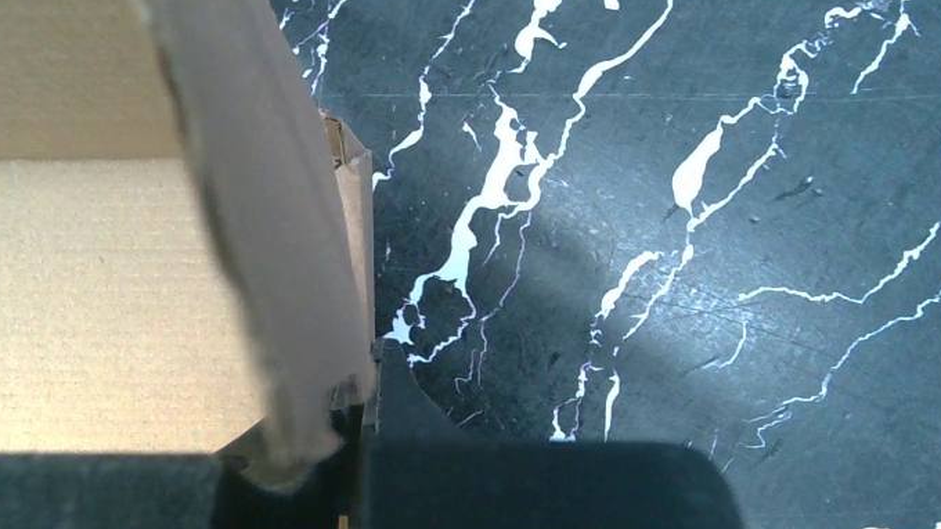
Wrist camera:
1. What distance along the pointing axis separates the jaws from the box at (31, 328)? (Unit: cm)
1.7
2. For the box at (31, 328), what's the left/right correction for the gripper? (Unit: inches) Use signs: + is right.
-3.8
